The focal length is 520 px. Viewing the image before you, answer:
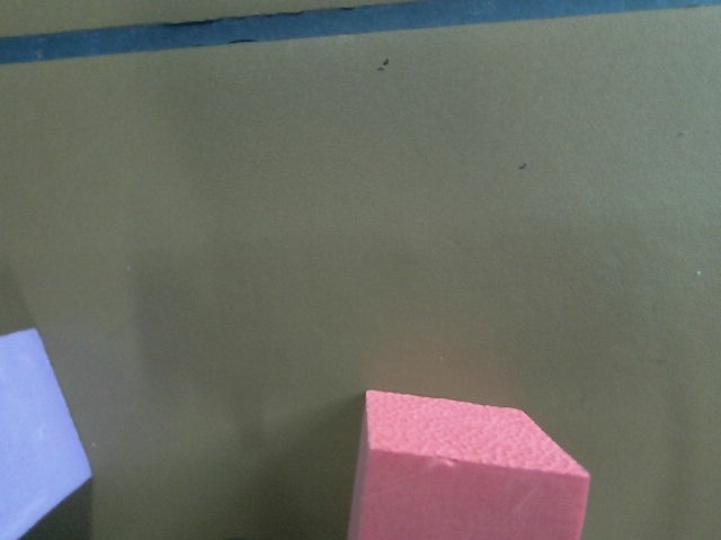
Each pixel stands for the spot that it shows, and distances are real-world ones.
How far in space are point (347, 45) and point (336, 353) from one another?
0.116 meters

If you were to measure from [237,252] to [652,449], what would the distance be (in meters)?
0.176

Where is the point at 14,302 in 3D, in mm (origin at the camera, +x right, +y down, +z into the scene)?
(-131, 13, 196)

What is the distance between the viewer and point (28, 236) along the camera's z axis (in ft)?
0.641

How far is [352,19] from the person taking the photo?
0.194 meters

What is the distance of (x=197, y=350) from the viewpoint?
0.647 ft

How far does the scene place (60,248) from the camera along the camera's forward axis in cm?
19.6

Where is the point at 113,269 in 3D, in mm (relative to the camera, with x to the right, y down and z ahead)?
(-94, 0, 196)

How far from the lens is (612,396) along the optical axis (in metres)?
0.200

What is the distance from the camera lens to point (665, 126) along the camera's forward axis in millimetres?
197

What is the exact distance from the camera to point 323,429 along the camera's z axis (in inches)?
7.82

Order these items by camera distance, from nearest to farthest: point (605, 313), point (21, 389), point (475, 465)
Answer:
point (475, 465) < point (21, 389) < point (605, 313)

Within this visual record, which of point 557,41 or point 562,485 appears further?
point 557,41

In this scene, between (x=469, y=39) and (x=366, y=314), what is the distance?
11.0cm

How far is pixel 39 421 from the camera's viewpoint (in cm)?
18.2

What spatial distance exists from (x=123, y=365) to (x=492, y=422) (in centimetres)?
13.7

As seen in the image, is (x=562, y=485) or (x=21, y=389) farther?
(x=21, y=389)

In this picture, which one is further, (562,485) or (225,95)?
(225,95)

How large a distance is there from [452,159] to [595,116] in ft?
0.185

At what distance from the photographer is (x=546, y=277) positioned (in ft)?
0.649

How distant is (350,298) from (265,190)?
5.2 cm

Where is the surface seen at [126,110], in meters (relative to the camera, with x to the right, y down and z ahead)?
(-0.088, -0.059, 0.194)

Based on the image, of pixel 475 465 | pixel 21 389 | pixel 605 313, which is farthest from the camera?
pixel 605 313
